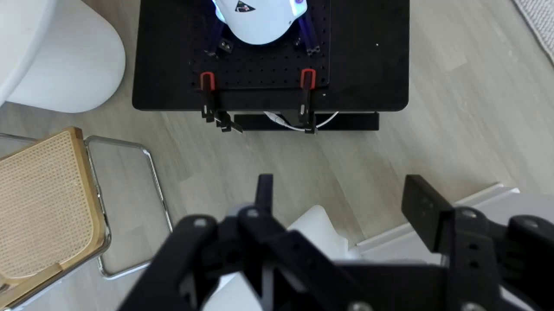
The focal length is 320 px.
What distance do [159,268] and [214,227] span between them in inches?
0.99

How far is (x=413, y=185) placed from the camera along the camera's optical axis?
0.15m

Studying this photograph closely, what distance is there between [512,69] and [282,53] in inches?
32.34

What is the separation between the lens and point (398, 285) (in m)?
0.09

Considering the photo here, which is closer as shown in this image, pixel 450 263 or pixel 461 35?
pixel 450 263

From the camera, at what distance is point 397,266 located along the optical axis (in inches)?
3.65

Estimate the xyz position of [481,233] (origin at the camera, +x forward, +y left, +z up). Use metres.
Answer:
(0.104, -0.066, -0.025)

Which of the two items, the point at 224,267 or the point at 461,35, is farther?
the point at 461,35

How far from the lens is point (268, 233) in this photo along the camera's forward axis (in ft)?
0.34

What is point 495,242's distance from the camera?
0.371 feet

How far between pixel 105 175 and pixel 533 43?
1338 millimetres

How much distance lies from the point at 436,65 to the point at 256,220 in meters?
1.00

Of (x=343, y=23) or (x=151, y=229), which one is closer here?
(x=343, y=23)

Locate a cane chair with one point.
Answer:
[47,203]

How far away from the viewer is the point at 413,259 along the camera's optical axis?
2.759 ft

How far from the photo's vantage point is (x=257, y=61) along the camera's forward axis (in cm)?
44.0

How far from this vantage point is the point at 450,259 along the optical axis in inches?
3.56

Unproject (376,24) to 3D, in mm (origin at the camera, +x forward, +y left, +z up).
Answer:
(425, -130, 178)
